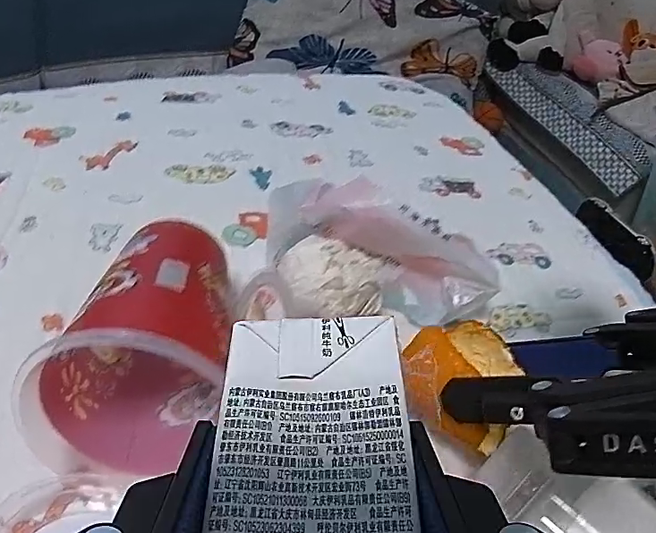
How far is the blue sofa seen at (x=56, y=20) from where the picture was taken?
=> The depth is 100.9 centimetres.
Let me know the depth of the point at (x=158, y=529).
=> Depth: 7.9 centimetres.
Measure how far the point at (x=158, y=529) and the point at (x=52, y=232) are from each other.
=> It comes to 28.9 centimetres.
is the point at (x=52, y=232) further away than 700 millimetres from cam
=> no
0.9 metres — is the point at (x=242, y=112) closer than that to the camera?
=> yes
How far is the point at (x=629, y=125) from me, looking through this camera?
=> Roughly 99.2 centimetres from the viewpoint.
